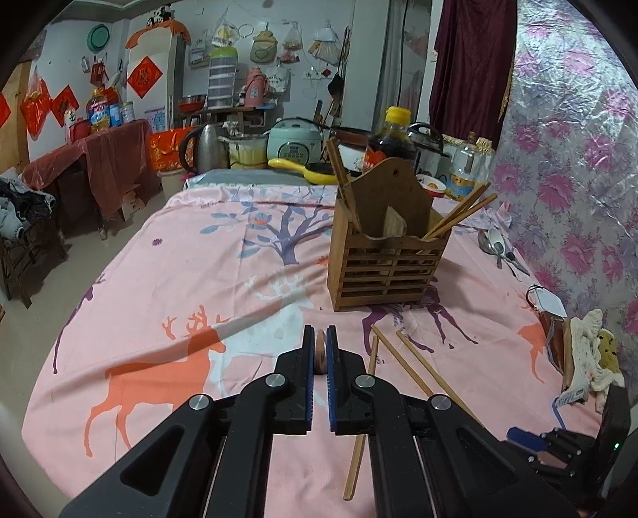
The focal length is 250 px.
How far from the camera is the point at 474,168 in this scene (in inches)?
29.26

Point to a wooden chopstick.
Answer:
(320, 351)

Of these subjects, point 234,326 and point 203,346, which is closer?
point 203,346

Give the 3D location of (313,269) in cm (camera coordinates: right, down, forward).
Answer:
(-1.2, -0.3, 39.5)

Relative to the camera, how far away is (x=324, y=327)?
310mm

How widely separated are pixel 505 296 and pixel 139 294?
0.66 metres

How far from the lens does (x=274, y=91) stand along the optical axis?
1807 millimetres

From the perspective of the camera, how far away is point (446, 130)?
2.911 ft

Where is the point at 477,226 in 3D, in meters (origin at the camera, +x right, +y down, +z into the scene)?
(0.484, -0.138, 0.636)

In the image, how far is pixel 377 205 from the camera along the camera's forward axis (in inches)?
12.33

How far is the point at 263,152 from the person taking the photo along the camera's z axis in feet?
2.83

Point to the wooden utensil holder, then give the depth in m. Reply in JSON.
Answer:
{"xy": [388, 255], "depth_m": 0.298}

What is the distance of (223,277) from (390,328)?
0.849 ft

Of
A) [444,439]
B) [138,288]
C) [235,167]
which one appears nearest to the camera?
[444,439]

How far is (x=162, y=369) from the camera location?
0.741 ft

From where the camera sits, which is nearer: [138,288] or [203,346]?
[203,346]

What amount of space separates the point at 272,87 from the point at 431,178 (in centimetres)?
188.2

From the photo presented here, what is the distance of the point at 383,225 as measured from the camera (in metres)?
0.32

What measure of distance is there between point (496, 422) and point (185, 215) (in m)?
0.69
